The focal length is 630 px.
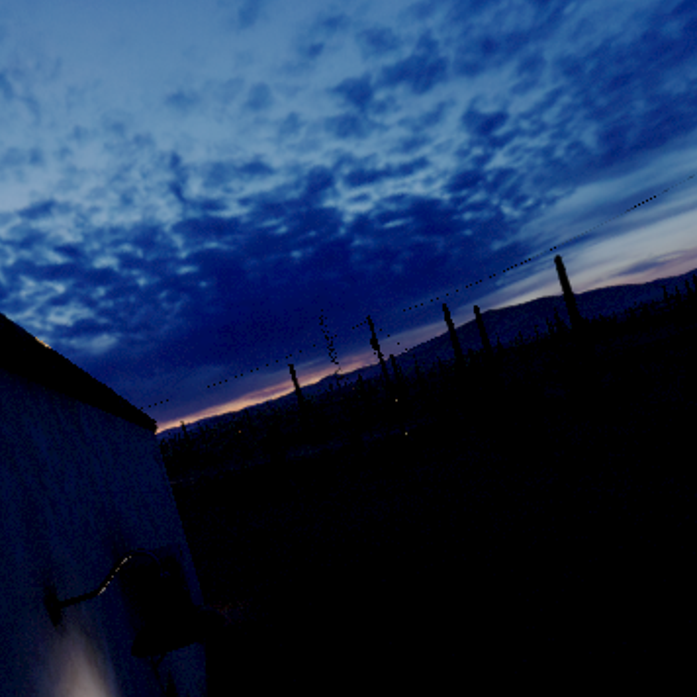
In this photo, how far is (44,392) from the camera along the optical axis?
386cm

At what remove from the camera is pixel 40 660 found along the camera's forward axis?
2.28 metres

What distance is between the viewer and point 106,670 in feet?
10.6

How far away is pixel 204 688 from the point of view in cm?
810

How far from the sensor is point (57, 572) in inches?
114

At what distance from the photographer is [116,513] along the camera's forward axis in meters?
5.22

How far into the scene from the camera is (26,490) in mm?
2820

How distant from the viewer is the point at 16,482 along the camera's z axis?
271 centimetres

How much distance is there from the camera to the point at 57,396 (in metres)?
4.25
